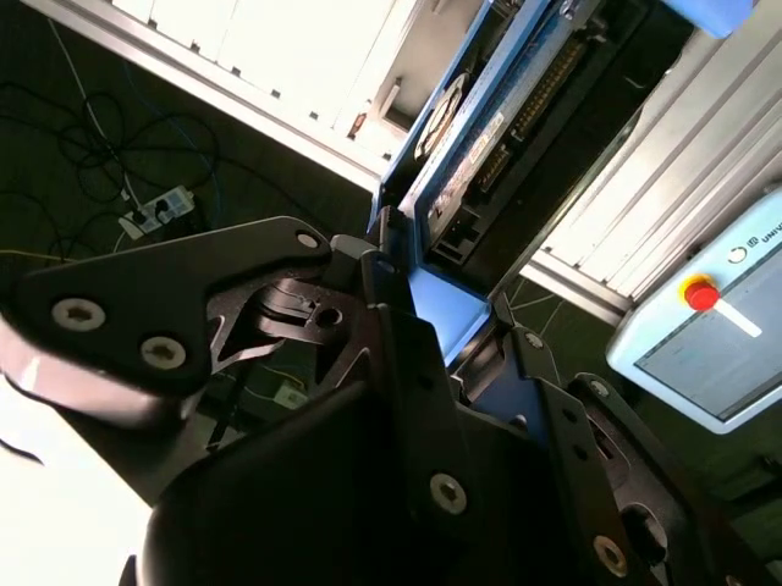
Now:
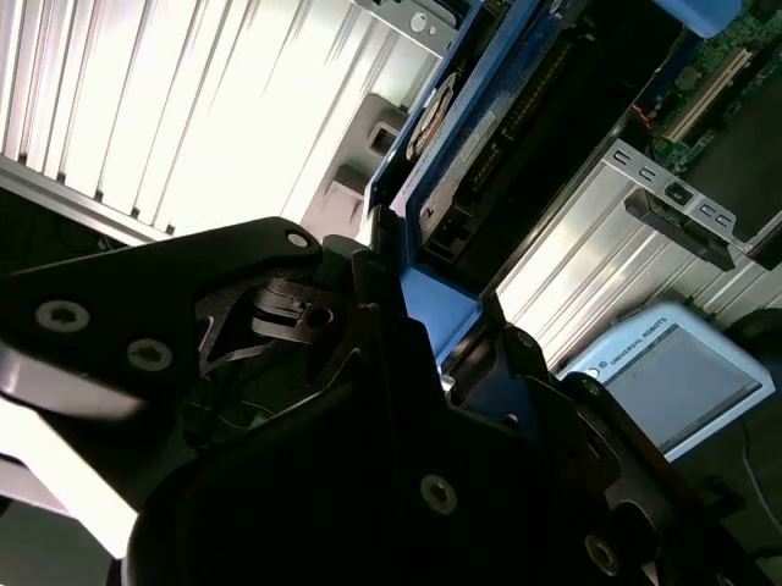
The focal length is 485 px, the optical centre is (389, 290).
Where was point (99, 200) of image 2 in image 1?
[153, 27]
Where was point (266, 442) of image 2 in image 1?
on the gripper
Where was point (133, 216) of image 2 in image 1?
[195, 51]
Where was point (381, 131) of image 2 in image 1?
out of view
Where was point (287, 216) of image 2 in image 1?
[382, 47]
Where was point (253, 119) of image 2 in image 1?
out of view
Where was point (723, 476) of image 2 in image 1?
[776, 455]
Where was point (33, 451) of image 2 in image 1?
on the gripper
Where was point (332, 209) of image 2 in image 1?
[440, 32]
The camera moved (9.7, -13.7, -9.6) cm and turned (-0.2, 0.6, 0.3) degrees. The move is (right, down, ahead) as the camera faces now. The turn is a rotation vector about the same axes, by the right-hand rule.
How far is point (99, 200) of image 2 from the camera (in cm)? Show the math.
In image 1: (153, 27)
Lens distortion: small
Corrected for the turn = (153, 27) rotated by (0.2, -0.6, -0.3) degrees = (145, 25)
Parallax in y = 25 − 200 = -175 px
Pixels from centre = 25 − 290 = -265 px
Depth = (focal length × move down − pixels from centre × move ahead) ÷ parallax = (485 × (-13.7) − (-265) × (-9.6)) ÷ (-175) = (-6644.5 − 2544) ÷ (-175) = -9188.5 ÷ (-175) = 52.5 cm
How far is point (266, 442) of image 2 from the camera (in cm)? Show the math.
In image 1: it moves with the camera, so can't triangulate
Depth ≈ 6.9 cm
